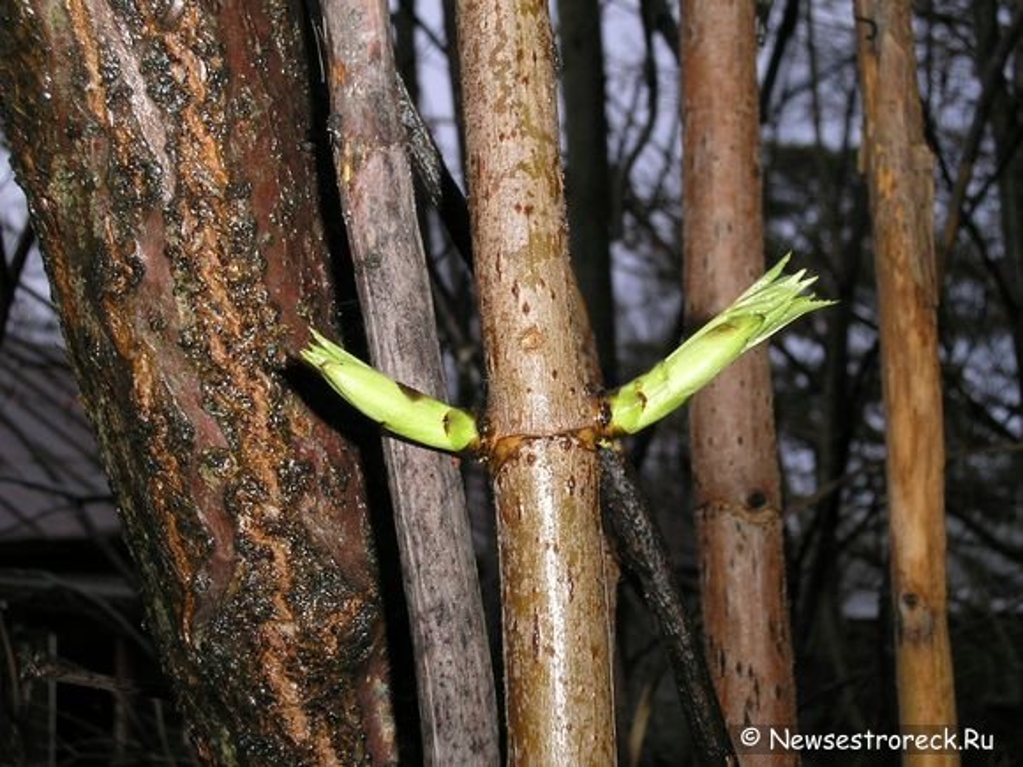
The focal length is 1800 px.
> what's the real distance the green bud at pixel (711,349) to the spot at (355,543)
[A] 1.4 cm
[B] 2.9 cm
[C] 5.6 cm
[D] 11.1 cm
D
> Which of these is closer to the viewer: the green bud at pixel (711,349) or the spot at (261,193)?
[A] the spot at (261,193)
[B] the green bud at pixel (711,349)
B
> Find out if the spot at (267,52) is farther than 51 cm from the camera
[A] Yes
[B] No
B
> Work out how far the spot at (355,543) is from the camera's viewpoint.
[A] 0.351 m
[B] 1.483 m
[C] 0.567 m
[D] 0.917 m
A
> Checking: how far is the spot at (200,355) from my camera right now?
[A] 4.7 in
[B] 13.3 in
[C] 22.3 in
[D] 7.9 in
B
